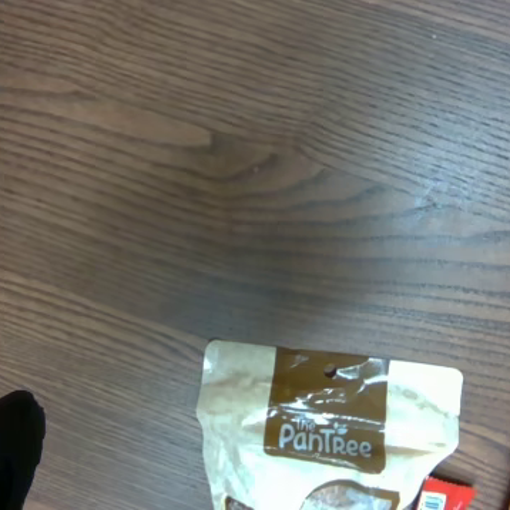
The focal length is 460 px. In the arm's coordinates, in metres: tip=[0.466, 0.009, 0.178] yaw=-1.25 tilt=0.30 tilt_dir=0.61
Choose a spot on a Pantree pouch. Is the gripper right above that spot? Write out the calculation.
Pantree pouch: at (329, 425)
Spot straight below the gripper: (306, 261)
Gap right in the picture ≈ 0.016 m
Gap up in the picture ≈ -0.094 m
Picture right, in the arm's axes = (cos(yaw), sin(yaw)) = (cos(-1.25), sin(-1.25)) = (0.315, -0.949)
Picture up, in the arm's axes = (-sin(yaw), cos(yaw)) = (0.949, 0.315)
Move = gap right × picture right + gap up × picture up = 0.016 × (0.315, -0.949) + (-0.094) × (0.949, 0.315) = (-0.084, -0.045) m
Target = tip + move = (0.466, 0.009) + (-0.084, -0.045) = (0.382, -0.036) m
Length of the move = √((-0.084)² + (-0.045)²) = 0.095 m
Lined up (within 0.02 m)? 0.095 ≥ 0.02, so no
